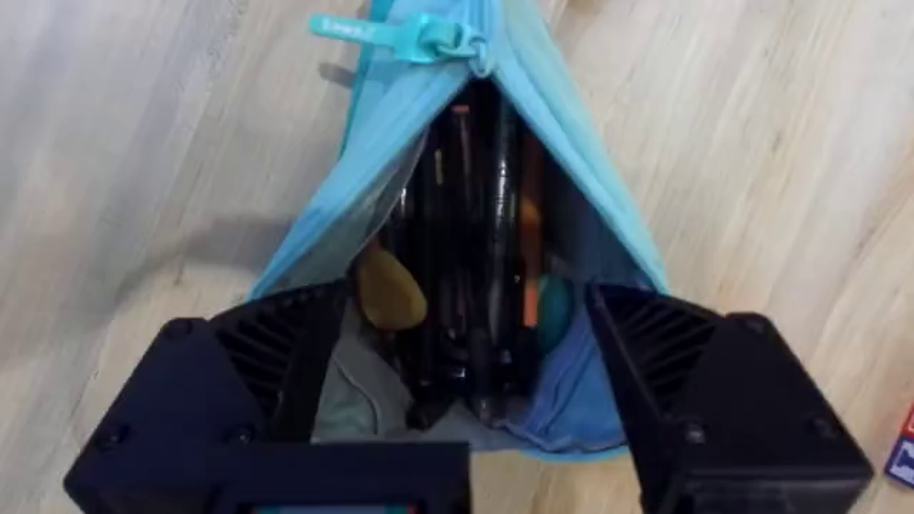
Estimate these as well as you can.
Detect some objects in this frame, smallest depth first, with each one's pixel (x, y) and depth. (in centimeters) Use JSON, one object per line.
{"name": "orange pencil", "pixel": [531, 152], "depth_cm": 22.7}
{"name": "yellow oval object", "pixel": [390, 299], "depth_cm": 23.5}
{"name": "teal round object", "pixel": [556, 296], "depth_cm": 23.9}

